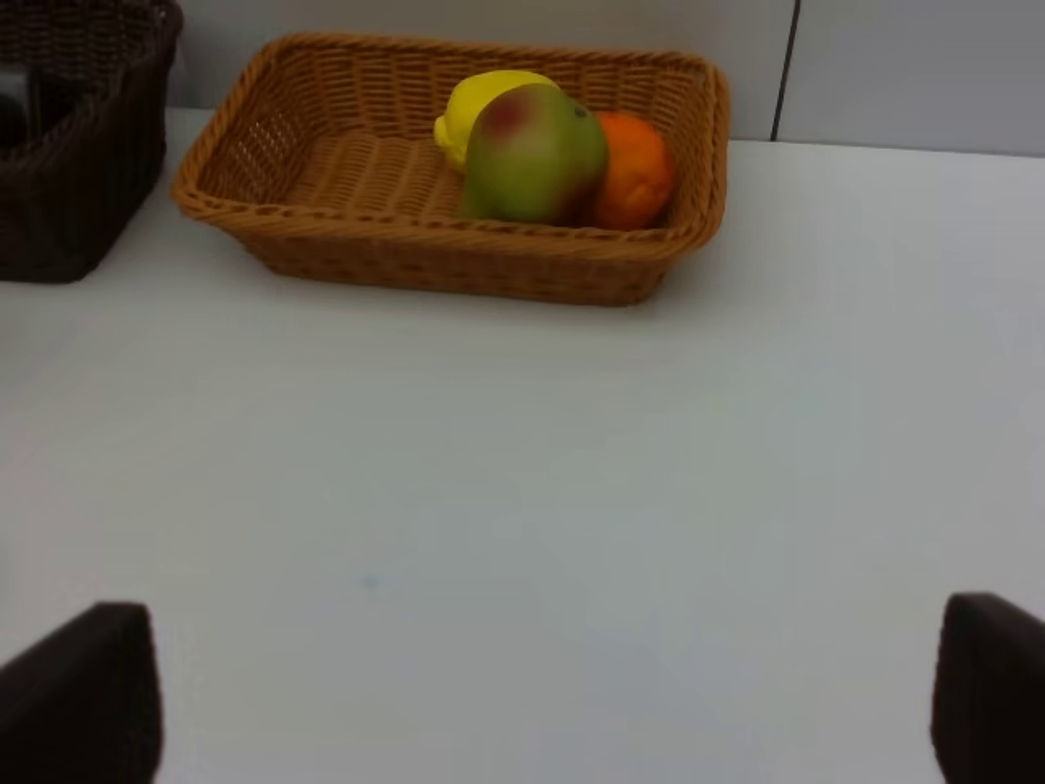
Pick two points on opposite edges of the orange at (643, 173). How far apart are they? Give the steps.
Actual span ≈ 4.2 cm
Endpoints: (607, 170), (676, 176)
Span in the image = √((676 − 607)² + (176 − 170)²) = 69 px
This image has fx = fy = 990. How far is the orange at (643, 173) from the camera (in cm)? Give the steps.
Distance from the camera = focal length × actual span / span in the image = 990 × 4.2 / 69 = 60.3 cm
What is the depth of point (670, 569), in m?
0.452
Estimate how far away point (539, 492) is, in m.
0.483
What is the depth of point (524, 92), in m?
0.551
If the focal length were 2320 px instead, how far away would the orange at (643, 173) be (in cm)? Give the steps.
Distance from the camera = focal length × actual span / span in the image = 2320 × 4.2 / 69 = 141.2 cm
